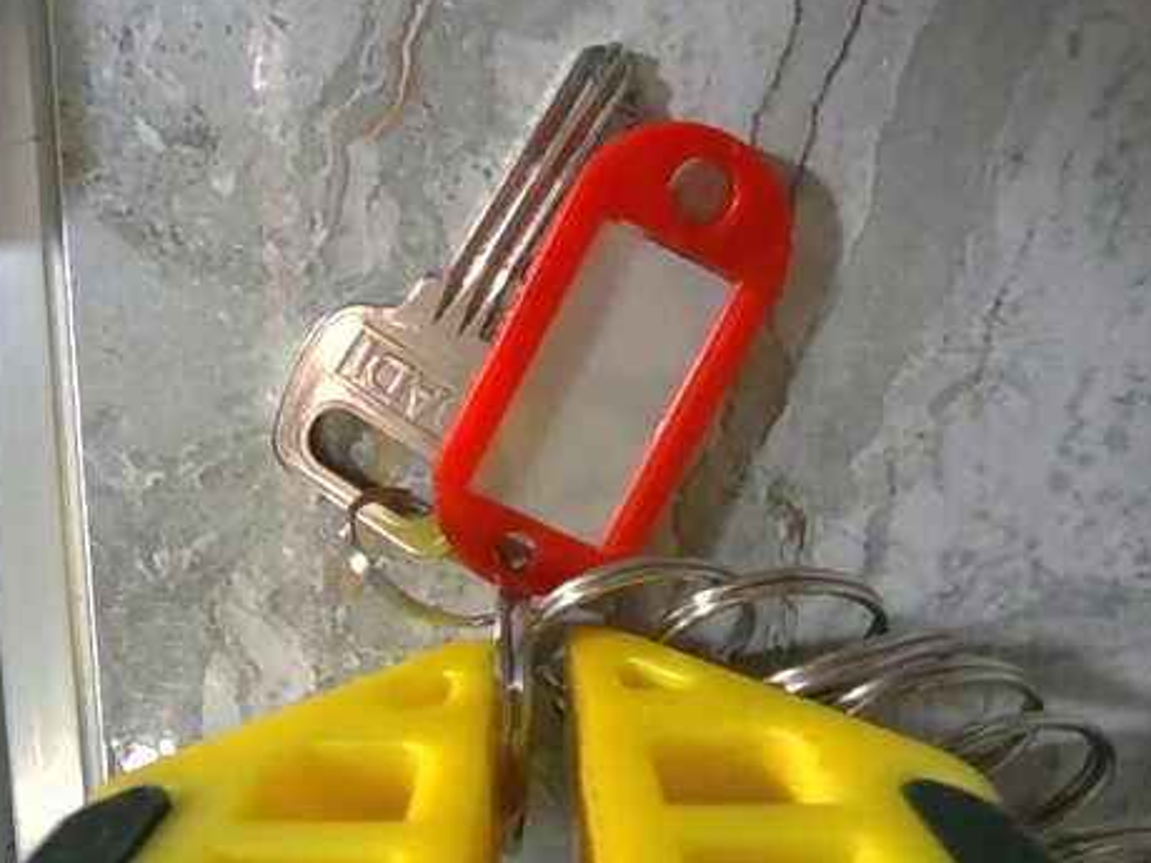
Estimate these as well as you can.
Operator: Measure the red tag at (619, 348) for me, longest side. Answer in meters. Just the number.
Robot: 0.049
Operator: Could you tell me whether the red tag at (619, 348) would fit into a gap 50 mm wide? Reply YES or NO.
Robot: YES
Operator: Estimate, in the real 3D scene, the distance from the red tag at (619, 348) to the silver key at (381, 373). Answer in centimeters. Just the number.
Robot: 2.4
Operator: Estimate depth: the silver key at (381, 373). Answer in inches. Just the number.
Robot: 3.9
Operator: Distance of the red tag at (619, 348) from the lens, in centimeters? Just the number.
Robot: 9.6
